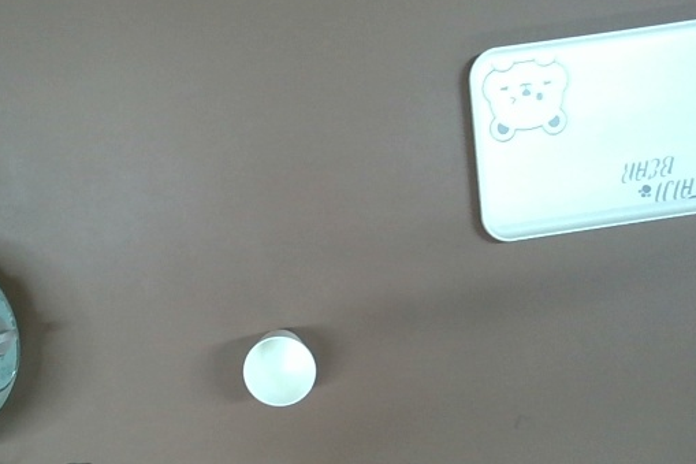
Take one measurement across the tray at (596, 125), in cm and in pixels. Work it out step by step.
True span ≈ 22.4 cm
Edge pixels: (587, 36), (613, 225)
Span in the image = √((613 - 587)² + (225 - 36)²) = 191 px
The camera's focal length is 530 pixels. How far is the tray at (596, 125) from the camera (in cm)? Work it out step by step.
Depth = focal length × true span / span in the image = 530 × 22.4 / 191 = 62.2 cm
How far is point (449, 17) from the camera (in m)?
0.60
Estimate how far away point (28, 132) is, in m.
0.60
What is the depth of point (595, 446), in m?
0.68
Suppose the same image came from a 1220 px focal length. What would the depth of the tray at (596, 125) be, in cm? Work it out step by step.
Depth = focal length × true span / span in the image = 1220 × 22.4 / 191 = 143.1 cm
